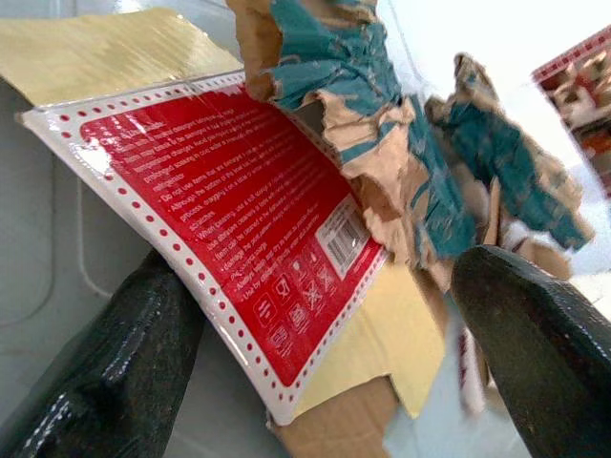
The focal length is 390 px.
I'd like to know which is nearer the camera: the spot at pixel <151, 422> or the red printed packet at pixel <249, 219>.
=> The spot at pixel <151, 422>.
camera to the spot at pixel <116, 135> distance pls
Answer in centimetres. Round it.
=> 8 centimetres.
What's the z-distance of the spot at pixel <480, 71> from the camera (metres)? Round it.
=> 0.24 metres.
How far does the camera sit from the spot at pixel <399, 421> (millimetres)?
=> 131 millimetres.
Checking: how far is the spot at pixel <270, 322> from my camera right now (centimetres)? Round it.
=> 9 centimetres.
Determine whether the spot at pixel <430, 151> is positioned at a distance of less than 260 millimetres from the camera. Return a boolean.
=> True
